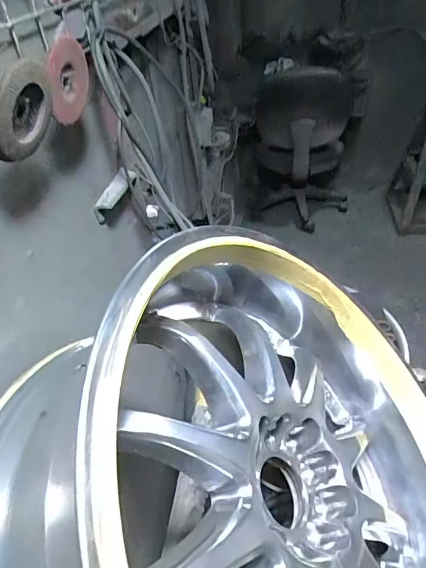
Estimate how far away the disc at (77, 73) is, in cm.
51.7
